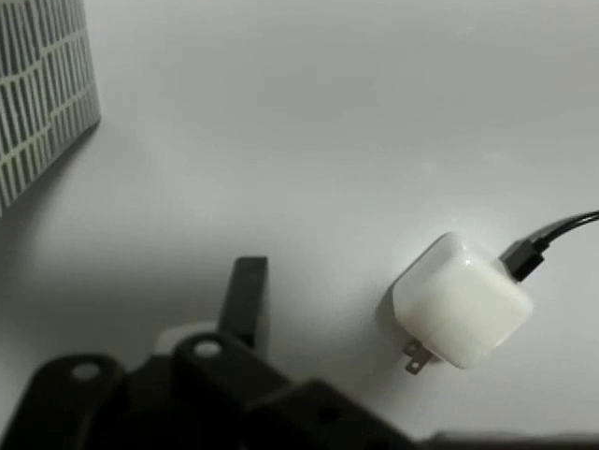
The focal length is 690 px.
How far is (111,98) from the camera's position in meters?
0.288

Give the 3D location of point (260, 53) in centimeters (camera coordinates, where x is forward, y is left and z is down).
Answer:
(27.7, 1.6, -6.9)

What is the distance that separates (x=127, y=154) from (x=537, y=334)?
0.206 meters

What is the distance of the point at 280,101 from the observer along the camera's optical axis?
284 mm

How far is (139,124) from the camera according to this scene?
29.1 centimetres

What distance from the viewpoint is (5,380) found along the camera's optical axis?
34.5 centimetres

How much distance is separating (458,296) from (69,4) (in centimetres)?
19.1

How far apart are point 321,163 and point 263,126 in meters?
0.029

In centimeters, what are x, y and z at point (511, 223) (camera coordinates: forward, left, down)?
(30.1, -9.5, -0.1)

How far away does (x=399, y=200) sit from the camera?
299mm

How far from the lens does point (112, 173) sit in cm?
30.0

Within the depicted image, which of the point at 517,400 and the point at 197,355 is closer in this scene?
the point at 197,355

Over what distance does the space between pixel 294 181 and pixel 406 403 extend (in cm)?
12.9

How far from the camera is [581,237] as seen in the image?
0.991ft

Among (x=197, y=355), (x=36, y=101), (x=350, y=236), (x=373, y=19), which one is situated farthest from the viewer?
(x=350, y=236)

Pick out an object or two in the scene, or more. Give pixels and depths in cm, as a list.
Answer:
- charger block (468,308): 28.5 cm

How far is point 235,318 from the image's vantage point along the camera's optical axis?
12.9 centimetres
